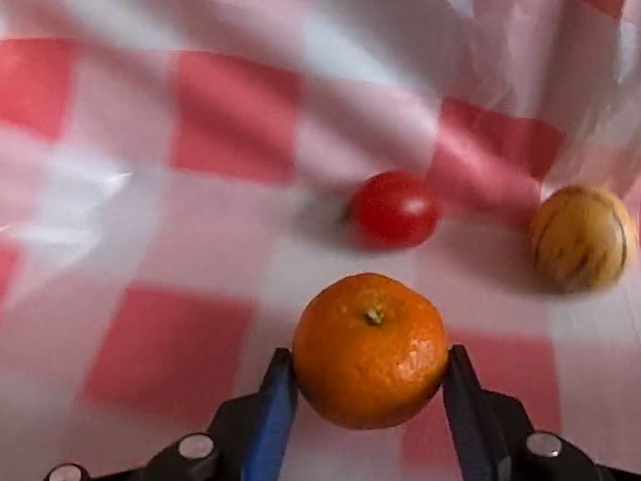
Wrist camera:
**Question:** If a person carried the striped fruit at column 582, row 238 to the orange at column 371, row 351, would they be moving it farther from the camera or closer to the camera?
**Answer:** Closer.

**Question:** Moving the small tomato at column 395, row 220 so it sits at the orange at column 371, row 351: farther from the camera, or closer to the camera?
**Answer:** Closer.

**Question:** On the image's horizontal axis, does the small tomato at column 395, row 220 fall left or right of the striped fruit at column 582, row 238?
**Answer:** Left.

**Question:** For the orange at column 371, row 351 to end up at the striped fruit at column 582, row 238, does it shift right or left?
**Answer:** Right.

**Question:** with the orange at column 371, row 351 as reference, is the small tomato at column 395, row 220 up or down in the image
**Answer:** Up.

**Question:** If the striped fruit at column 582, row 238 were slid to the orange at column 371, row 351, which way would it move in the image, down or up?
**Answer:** Down.

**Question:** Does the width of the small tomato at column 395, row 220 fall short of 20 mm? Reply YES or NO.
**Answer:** NO.

